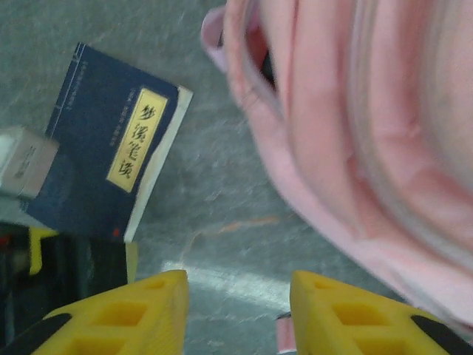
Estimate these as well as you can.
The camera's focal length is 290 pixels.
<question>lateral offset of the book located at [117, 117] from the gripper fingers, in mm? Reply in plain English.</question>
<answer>Roughly 116 mm to the left.</answer>
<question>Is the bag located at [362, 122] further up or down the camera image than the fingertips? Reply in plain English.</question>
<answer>The bag located at [362, 122] is further up in the camera image.</answer>
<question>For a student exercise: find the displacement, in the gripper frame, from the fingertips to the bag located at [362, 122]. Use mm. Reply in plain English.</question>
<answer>54 mm to the right, 38 mm up and 56 mm forward, relative to the hand.</answer>
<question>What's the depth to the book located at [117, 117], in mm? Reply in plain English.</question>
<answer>The camera is 271 mm from the book located at [117, 117].</answer>
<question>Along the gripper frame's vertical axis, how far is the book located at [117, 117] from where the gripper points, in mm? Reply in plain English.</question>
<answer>Offset is 2 mm up.</answer>
